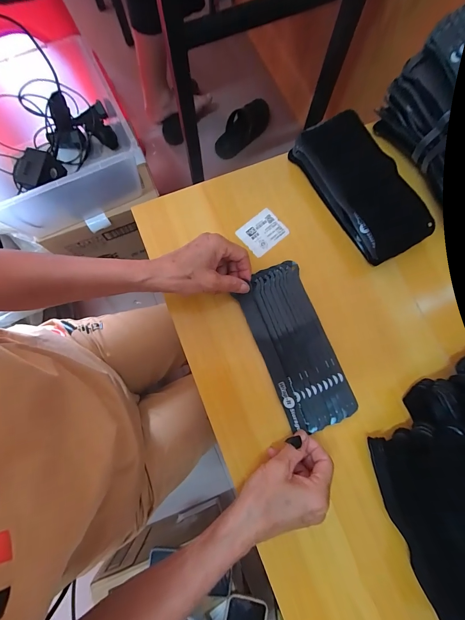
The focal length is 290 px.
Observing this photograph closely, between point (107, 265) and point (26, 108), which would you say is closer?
point (107, 265)

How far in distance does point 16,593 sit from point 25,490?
0.175 feet

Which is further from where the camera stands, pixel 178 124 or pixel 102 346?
pixel 178 124

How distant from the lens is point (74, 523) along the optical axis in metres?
0.232

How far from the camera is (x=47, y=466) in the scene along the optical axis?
0.726 feet

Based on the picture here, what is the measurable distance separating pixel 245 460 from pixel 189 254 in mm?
241

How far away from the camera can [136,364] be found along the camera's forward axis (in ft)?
1.498

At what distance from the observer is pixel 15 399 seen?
0.703 ft

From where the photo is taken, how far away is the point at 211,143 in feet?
3.518

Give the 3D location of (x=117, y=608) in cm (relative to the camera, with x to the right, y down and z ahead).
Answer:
(-10.5, 27.4, 26.6)

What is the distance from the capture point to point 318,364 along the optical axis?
1.162ft

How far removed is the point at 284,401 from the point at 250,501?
0.363 ft

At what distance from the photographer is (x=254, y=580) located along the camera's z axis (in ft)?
2.331

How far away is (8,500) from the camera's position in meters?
0.182

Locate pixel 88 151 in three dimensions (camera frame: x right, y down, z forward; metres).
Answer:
(-0.334, -0.369, 0.673)

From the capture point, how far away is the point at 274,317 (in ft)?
1.227

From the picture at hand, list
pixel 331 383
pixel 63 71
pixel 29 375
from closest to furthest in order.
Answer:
pixel 29 375, pixel 331 383, pixel 63 71

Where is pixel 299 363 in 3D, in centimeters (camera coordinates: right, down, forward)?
(8.3, 6.6, 35.7)

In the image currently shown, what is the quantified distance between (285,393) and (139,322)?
10.46 inches

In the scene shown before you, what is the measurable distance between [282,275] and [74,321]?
33.7cm

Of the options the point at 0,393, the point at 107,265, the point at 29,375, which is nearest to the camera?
the point at 0,393

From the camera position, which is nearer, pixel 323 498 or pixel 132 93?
pixel 323 498

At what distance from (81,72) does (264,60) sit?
2.209 feet
